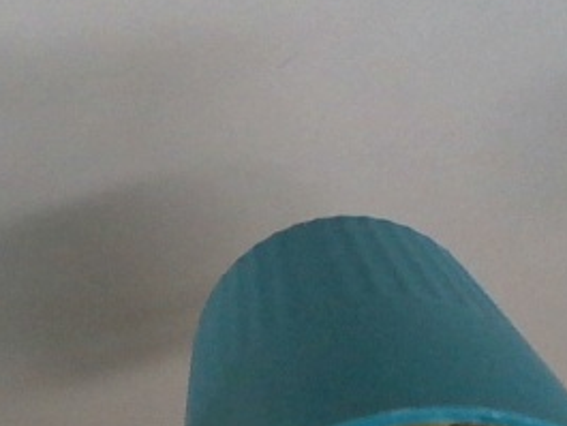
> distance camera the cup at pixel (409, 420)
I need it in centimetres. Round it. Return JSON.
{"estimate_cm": 12}
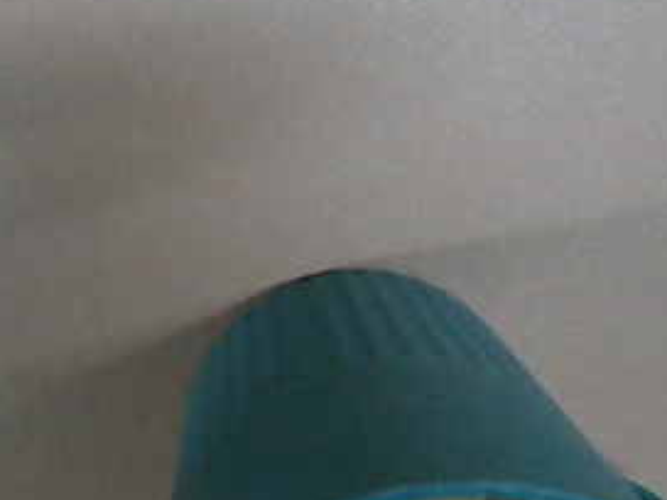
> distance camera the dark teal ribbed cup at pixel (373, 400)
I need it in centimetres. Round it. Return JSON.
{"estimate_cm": 14}
